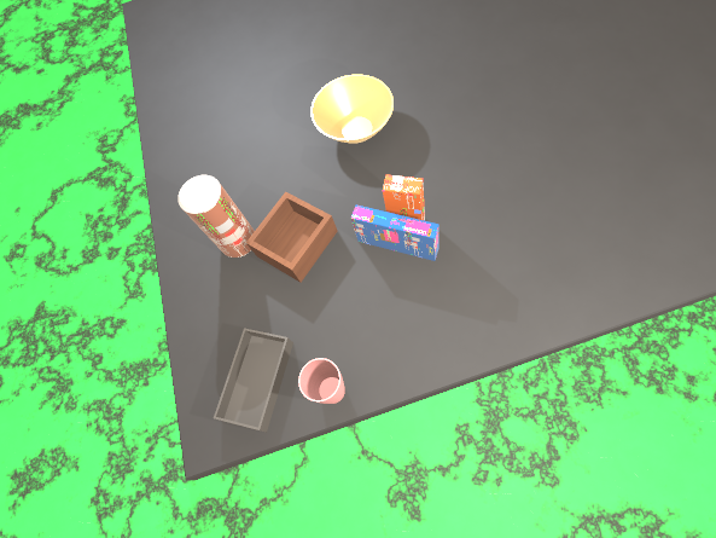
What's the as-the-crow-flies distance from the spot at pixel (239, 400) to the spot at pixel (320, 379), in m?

0.105 metres

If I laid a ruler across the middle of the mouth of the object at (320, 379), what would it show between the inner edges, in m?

0.043 metres

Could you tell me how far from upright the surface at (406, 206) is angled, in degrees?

0 degrees

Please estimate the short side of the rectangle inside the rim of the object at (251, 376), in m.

0.053 metres

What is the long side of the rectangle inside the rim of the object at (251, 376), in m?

0.104 metres

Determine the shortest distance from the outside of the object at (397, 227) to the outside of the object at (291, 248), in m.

0.033 metres

